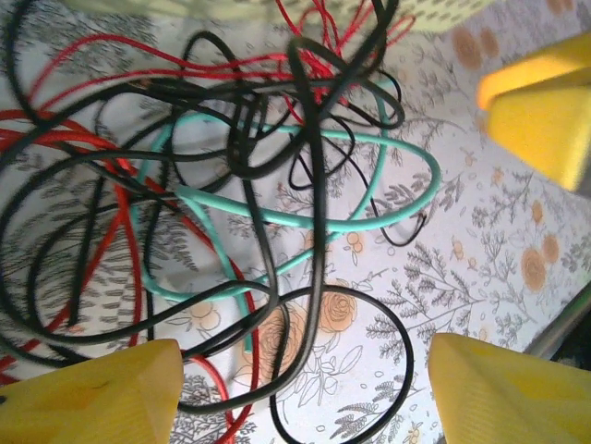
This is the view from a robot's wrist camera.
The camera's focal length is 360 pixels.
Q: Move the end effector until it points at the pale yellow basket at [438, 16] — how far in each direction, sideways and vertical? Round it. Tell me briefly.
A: 10 cm to the right and 9 cm up.
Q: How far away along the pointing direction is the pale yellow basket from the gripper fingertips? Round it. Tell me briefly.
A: Around 22 cm forward.
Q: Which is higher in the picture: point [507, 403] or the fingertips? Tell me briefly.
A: In the picture, the fingertips appear higher than point [507, 403].
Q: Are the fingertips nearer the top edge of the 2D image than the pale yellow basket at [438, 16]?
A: No.
